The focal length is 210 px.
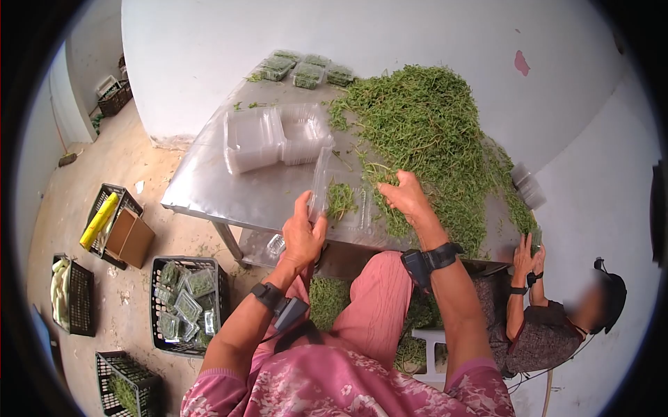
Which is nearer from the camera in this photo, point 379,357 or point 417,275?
point 417,275

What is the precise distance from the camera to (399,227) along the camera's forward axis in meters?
0.498

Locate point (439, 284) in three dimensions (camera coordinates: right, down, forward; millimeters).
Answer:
(172, 123, 334)

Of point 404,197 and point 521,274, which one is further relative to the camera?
point 521,274

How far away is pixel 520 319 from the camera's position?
0.484m

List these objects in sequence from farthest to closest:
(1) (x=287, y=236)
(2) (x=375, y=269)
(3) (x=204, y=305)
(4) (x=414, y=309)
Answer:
(4) (x=414, y=309), (3) (x=204, y=305), (2) (x=375, y=269), (1) (x=287, y=236)

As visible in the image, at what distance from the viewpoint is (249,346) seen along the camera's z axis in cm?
27.3

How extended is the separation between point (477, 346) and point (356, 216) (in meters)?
0.348

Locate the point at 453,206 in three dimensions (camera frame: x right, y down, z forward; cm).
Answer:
(33.8, -2.7, 58.4)

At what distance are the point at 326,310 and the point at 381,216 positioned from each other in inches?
30.64

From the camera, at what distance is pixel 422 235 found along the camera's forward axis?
34.0cm

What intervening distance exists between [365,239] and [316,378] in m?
0.301

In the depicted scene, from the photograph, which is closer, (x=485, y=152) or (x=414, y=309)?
(x=485, y=152)

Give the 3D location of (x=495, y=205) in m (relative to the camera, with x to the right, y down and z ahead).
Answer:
(0.638, -0.038, 0.719)

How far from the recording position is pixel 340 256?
1042 millimetres

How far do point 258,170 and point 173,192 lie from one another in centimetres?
21.5

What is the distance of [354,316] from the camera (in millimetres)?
448

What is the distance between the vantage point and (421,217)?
1.098ft

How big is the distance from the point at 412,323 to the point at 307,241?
1.139 metres

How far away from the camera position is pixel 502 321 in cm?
62.9

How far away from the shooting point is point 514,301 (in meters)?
0.519

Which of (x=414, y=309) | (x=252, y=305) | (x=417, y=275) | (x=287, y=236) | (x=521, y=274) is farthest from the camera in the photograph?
(x=414, y=309)

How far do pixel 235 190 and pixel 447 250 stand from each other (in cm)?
43.2
